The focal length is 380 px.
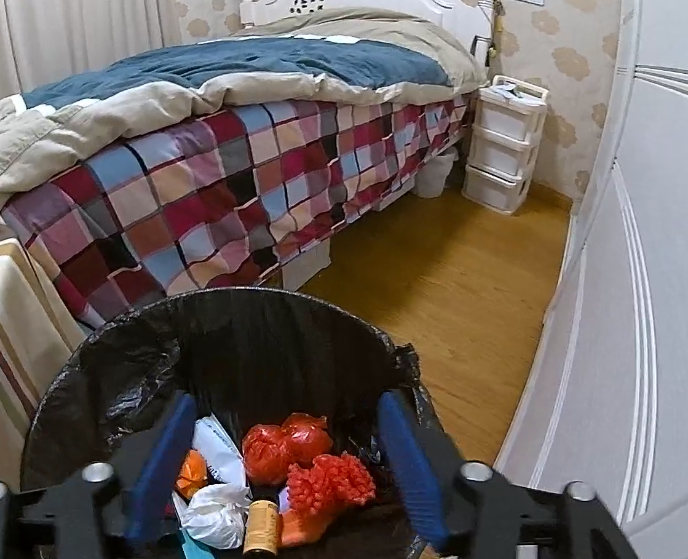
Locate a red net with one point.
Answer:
(331, 481)

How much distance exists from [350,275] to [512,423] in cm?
66.9

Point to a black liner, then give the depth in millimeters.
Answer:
(103, 337), 249 millimeters

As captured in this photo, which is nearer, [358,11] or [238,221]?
[238,221]

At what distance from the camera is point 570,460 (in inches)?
13.00

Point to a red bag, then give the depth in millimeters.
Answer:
(281, 445), 282 millimeters

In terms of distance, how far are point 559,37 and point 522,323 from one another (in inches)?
53.26

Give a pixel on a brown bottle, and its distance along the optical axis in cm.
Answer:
(261,528), 22.5 cm

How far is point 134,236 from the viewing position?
0.481m

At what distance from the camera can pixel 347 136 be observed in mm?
855

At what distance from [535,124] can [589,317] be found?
1.167 metres

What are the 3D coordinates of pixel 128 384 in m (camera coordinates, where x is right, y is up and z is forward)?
(-0.172, -0.083, 0.261)

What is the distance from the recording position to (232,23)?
6.774ft

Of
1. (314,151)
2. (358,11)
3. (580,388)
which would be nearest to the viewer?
(580,388)

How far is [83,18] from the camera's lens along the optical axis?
4.371 feet

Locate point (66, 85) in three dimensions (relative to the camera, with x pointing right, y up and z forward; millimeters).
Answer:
(-808, 617, 808)

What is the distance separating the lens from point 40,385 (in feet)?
0.695

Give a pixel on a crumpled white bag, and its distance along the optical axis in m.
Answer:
[214, 511], 0.228 m

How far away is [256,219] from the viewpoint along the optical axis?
2.271 feet

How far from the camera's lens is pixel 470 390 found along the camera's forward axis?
2.984 ft

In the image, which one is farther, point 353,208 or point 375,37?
point 375,37

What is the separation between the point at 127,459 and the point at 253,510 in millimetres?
214
